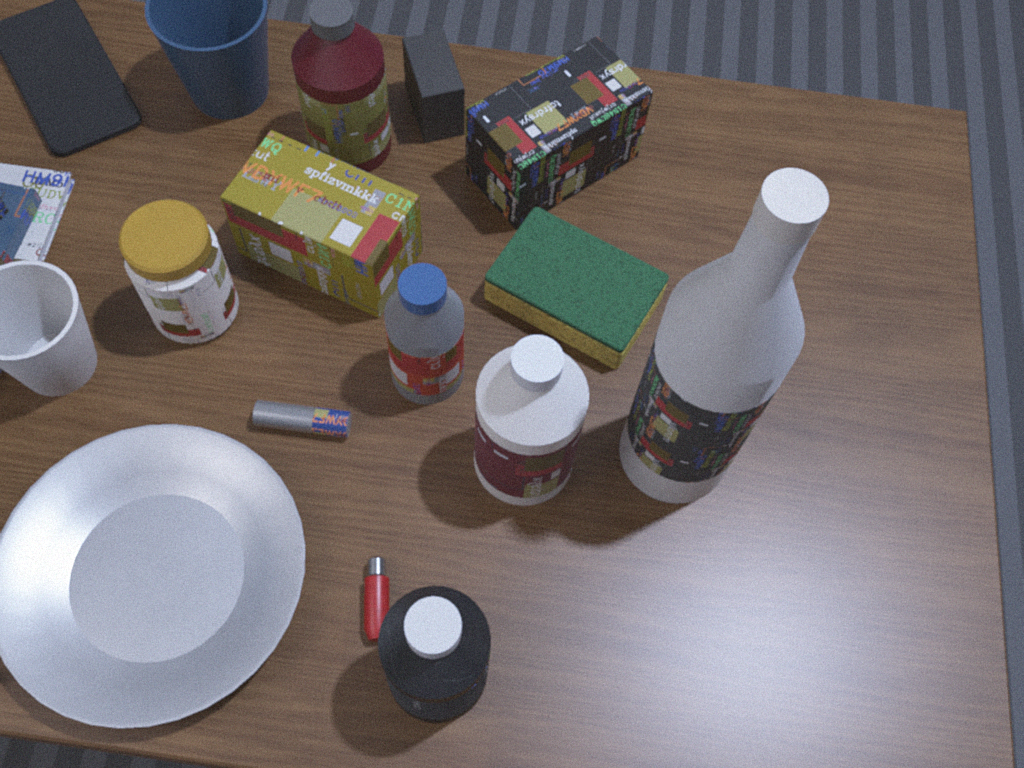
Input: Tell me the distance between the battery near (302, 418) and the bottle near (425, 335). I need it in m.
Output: around 0.117 m
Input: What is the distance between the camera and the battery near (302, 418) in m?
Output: around 0.721 m
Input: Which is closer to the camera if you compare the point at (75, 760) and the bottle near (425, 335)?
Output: the bottle near (425, 335)
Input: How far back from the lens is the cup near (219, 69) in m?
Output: around 0.788 m
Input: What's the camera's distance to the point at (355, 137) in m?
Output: around 0.792 m
